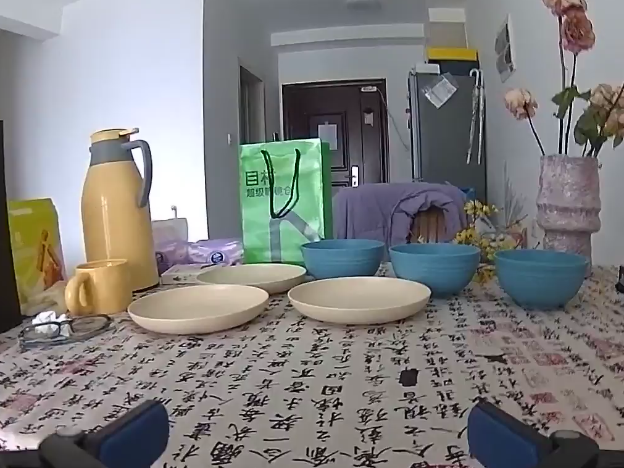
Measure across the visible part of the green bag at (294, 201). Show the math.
Real size ≈ 18.6 cm
Edge pixels: (241, 203), (331, 200)
Apparent size = √((331 - 241)² + (203 - 200)²) = 90 px
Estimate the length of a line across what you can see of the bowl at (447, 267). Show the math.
Real size ≈ 12.9 cm
Edge pixels: (394, 270), (476, 270)
Apparent size = 476 - 394 = 82 px
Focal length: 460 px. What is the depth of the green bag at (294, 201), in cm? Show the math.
Depth = focal length × real size / apparent size = 460 × 18.6 / 90 = 95.1 cm
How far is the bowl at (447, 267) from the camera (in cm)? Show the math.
Depth = focal length × real size / apparent size = 460 × 12.9 / 82 = 72.4 cm
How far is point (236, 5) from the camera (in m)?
3.475
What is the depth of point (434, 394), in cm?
38.3
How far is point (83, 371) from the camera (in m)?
0.447
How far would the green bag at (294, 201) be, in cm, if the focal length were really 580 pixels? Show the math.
Depth = focal length × real size / apparent size = 580 × 18.6 / 90 = 119.9 cm
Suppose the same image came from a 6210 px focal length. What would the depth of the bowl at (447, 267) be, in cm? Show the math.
Depth = focal length × real size / apparent size = 6210 × 12.9 / 82 = 976.9 cm
